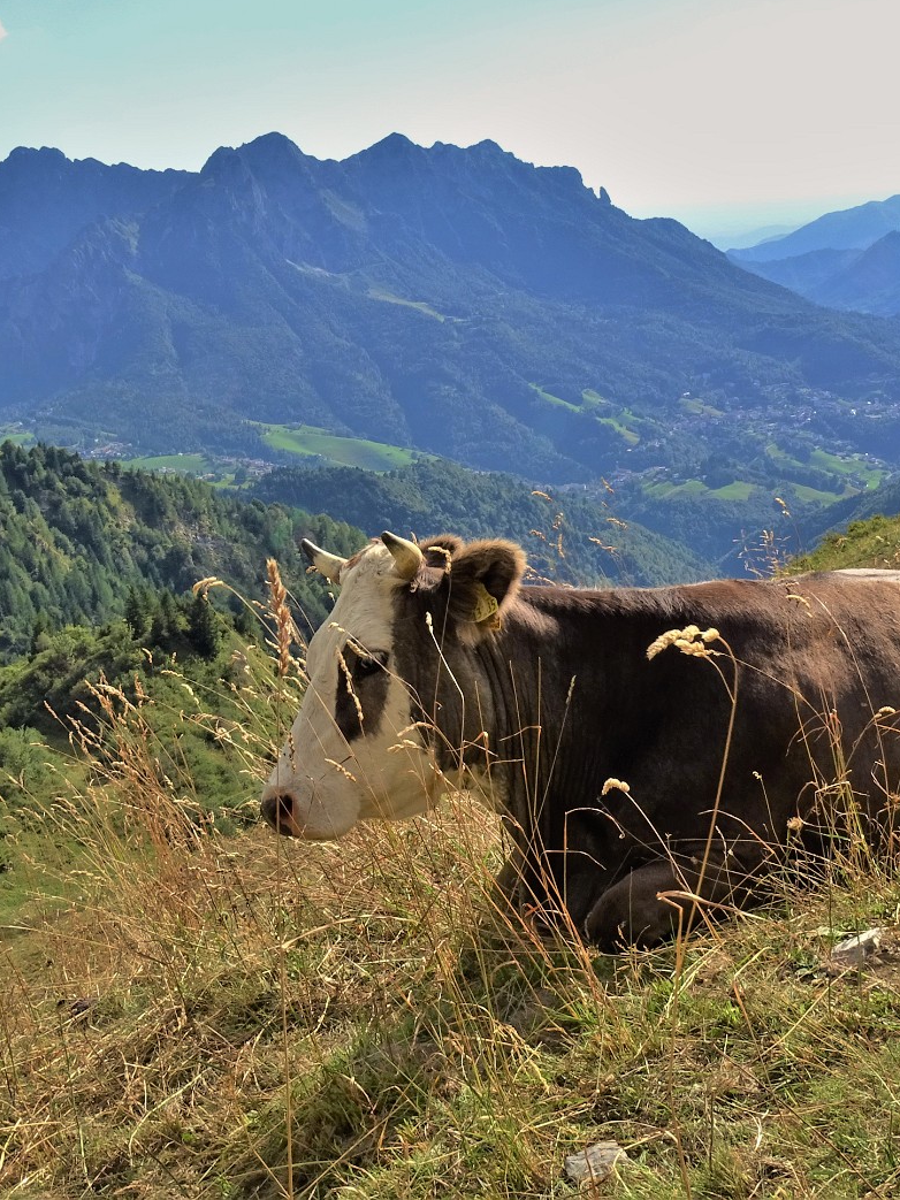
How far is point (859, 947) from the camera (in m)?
3.738
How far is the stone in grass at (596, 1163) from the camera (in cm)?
302.0
